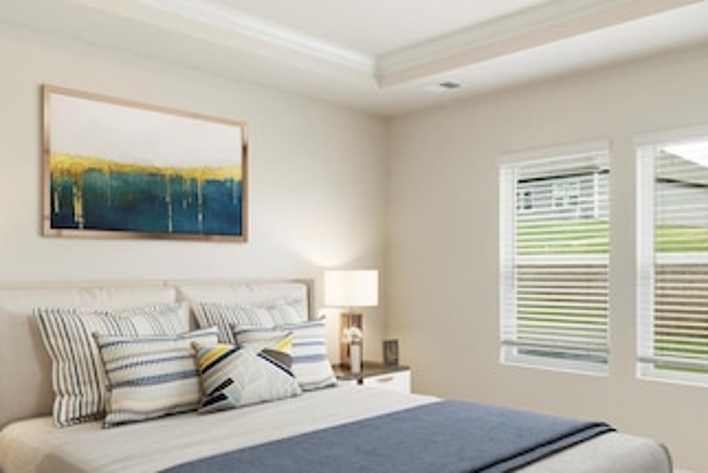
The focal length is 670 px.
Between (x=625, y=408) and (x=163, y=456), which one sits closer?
(x=163, y=456)

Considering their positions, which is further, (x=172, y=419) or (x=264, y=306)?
(x=264, y=306)

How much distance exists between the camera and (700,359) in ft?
11.2

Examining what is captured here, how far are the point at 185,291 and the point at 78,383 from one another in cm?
87

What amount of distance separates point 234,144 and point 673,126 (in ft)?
8.79

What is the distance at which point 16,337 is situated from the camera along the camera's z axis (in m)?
3.53

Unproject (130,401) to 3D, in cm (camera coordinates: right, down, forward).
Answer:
(-96, 74, 324)

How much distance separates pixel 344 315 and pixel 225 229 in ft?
3.28

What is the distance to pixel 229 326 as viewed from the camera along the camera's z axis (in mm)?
3876

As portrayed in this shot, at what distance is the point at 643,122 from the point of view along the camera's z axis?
367 cm

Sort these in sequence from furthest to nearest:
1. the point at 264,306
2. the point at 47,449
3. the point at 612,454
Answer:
the point at 264,306
the point at 47,449
the point at 612,454

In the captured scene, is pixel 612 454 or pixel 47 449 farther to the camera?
pixel 47 449

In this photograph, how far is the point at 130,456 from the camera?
8.54 feet

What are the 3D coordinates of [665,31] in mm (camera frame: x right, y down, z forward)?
(1568, -1037, 3202)

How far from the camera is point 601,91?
3.90 meters

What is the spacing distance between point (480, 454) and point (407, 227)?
3007 millimetres

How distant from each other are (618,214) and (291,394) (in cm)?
212

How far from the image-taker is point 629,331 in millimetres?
3720

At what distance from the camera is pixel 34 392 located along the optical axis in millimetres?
3558

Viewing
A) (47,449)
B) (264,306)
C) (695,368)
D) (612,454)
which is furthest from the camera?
(264,306)

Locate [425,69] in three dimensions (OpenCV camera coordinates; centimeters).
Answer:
(46, -103, 419)

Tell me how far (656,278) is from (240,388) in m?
2.34

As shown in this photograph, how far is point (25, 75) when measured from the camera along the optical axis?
12.5ft
